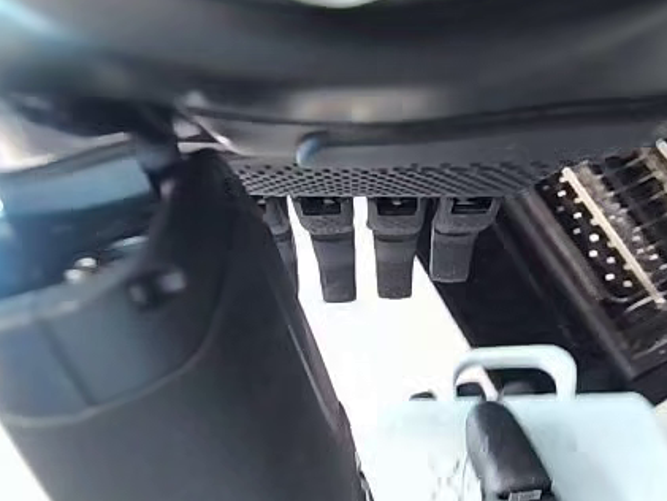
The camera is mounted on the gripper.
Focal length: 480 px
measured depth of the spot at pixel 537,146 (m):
0.06
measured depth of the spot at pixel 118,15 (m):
0.04
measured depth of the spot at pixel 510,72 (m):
0.05
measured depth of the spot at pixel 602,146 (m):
0.06
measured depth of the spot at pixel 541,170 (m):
0.07
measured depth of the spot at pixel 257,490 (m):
0.06
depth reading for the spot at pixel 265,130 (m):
0.06
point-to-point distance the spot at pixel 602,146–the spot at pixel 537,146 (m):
0.01
